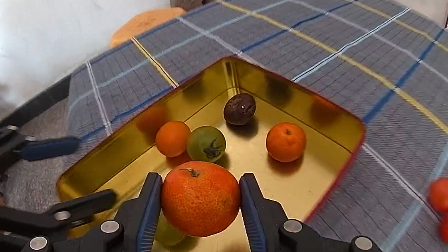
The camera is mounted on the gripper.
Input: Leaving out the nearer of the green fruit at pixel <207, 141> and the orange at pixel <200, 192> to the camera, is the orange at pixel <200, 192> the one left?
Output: no
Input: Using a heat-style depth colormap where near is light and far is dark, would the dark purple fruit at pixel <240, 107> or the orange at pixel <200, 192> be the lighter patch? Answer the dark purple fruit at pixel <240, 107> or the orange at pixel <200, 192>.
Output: the orange
